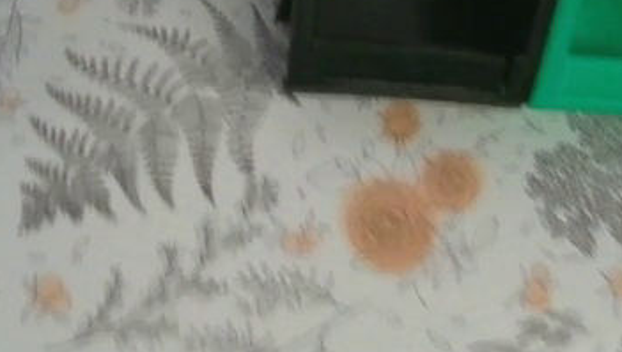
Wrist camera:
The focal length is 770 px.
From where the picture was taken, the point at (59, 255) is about 0.329 m away.
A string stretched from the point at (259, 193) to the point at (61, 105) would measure 0.099 m.
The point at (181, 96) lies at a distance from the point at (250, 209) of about 0.065 m.
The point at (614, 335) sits 0.365 m from the camera.
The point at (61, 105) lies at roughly 0.354 m from the camera.
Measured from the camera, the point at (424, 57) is 0.353 m away.
